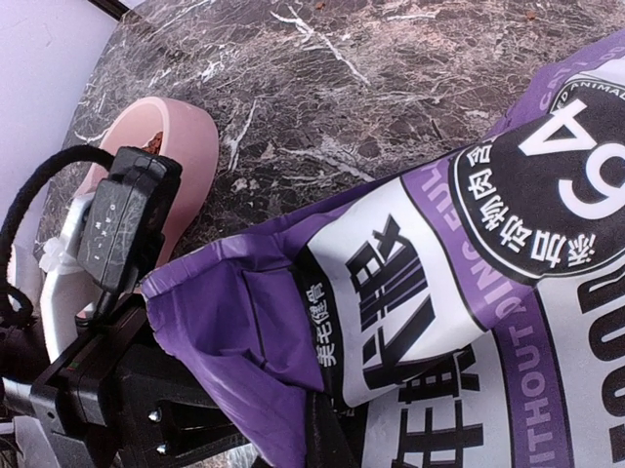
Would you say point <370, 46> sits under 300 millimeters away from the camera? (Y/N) Y
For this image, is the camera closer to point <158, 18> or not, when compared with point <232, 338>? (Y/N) N
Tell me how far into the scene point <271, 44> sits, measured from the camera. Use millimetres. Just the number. 296
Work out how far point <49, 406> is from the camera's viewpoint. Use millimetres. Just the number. 80
